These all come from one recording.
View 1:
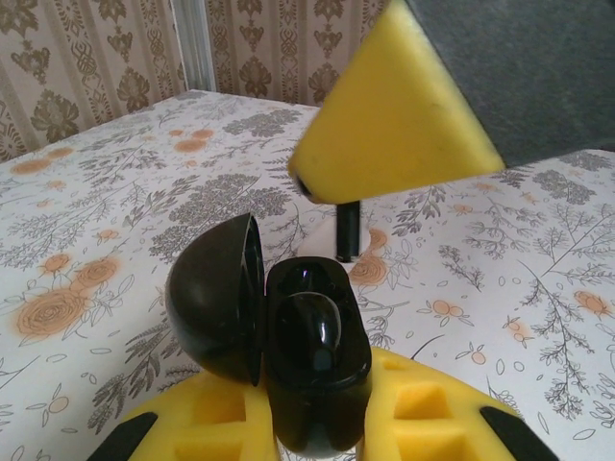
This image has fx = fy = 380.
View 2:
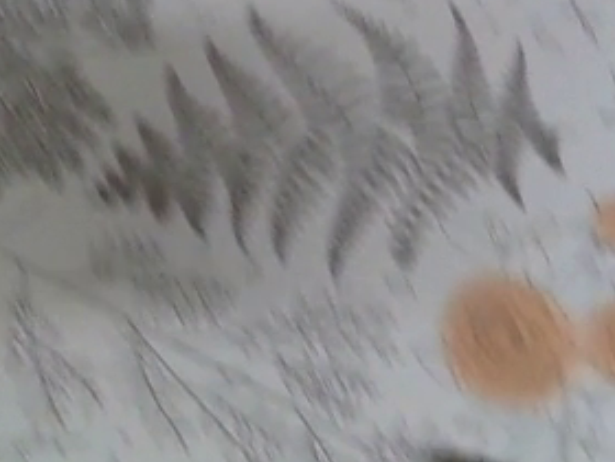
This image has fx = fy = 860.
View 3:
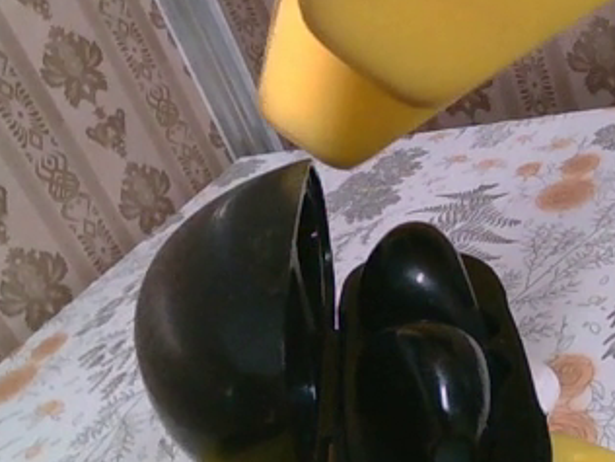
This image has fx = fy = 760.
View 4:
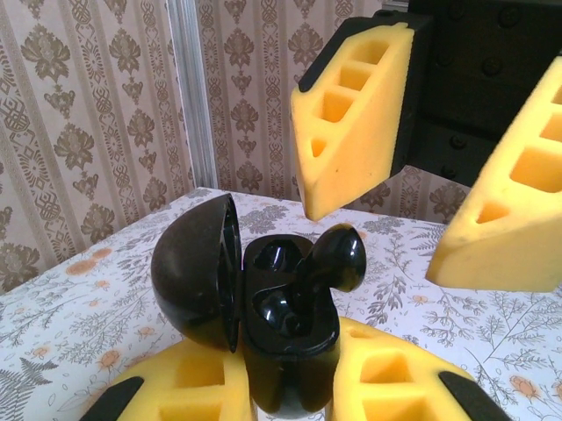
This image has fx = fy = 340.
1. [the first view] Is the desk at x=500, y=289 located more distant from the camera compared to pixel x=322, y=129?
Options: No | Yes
Yes
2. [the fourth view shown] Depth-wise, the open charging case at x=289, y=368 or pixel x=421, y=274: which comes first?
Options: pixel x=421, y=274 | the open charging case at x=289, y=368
the open charging case at x=289, y=368
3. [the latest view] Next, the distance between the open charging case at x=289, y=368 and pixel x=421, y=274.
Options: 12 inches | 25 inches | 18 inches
18 inches
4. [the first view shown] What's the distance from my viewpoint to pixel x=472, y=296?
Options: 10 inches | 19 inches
10 inches
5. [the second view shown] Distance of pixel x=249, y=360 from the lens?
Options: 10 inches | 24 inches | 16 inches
10 inches
